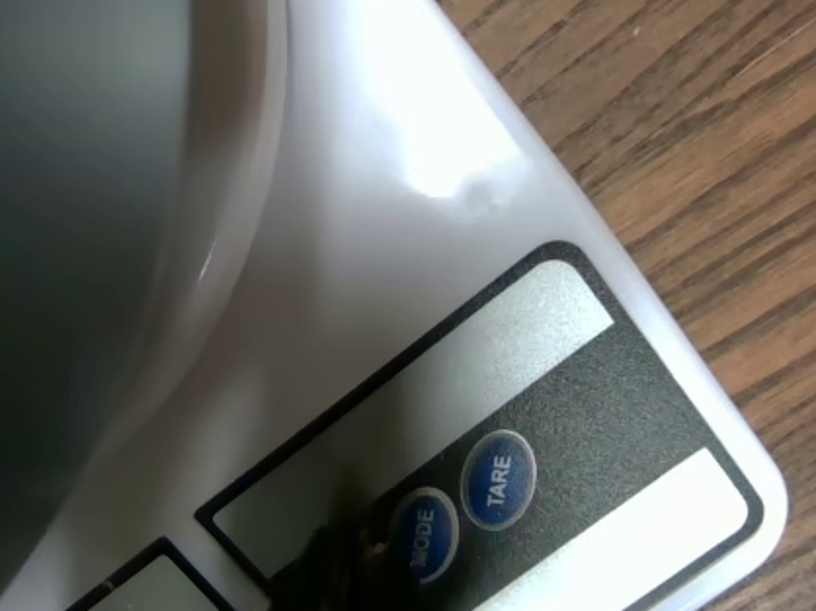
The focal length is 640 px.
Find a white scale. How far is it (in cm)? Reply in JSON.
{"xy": [444, 326], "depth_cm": 9.0}
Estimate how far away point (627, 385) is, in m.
0.091
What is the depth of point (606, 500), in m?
0.094
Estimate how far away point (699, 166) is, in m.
0.106
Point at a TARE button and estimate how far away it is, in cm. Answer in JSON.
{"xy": [500, 467], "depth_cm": 9.3}
